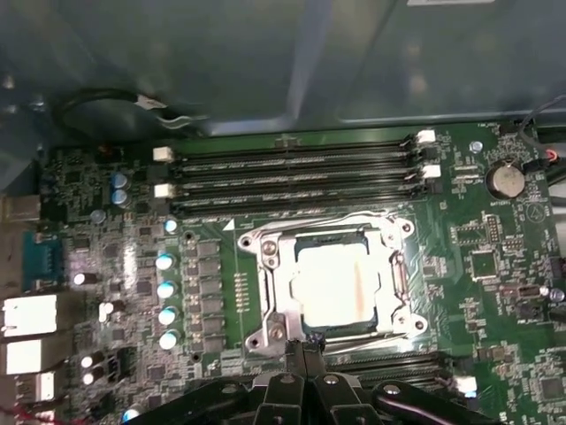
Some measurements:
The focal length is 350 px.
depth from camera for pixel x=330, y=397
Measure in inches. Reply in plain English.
The range from the camera to pixel x=330, y=397 is 3.8 inches.

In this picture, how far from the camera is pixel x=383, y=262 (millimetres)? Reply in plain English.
The range from the camera to pixel x=383, y=262 is 200 millimetres.

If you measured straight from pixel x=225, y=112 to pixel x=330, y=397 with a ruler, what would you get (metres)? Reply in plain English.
Measured in 3D, the distance from pixel x=225, y=112 to pixel x=330, y=397 is 0.147 metres.

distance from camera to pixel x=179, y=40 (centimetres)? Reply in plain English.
In camera coordinates, pixel x=179, y=40 has a depth of 12.6 centimetres.

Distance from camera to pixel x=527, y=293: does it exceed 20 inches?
nope

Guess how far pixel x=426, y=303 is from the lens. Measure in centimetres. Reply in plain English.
From the viewpoint of this photo, pixel x=426, y=303 is 20.5 centimetres away.

